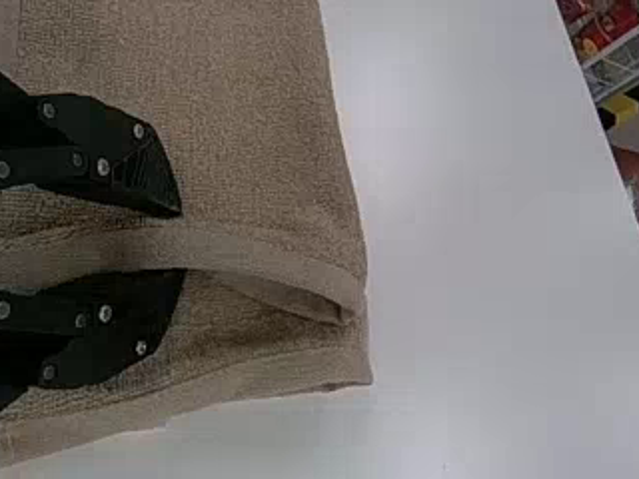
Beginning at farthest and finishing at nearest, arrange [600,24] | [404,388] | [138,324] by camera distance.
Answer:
1. [600,24]
2. [404,388]
3. [138,324]

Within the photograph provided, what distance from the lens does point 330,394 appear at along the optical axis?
218 mm

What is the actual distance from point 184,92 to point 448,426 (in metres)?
0.232

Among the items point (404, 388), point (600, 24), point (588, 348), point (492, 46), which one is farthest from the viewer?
point (600, 24)

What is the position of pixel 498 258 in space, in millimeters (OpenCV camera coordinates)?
(128, 14, 307)

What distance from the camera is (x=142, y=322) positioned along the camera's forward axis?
0.166 metres

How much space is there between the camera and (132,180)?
6.38 inches

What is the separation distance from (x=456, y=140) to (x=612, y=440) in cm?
24.2

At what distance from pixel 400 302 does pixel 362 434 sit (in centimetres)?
7.6

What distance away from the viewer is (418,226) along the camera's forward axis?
28.2 centimetres

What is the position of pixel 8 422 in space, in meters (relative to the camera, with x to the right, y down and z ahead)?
(-0.113, 0.067, 0.159)

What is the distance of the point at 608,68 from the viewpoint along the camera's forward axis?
1.456m

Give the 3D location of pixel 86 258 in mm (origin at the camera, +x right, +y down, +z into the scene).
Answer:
(-95, 8, 178)

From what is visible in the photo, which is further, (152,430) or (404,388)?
(404,388)

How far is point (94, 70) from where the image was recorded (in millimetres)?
214

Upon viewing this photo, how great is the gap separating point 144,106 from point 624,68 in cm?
176.2

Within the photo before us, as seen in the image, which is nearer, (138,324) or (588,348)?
(138,324)

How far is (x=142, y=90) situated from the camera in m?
0.220

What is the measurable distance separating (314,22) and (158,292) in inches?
7.65

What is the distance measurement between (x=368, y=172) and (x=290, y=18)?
0.350ft

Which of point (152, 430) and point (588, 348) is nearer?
point (152, 430)

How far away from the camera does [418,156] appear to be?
0.304 metres

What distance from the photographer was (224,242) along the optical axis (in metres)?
0.193
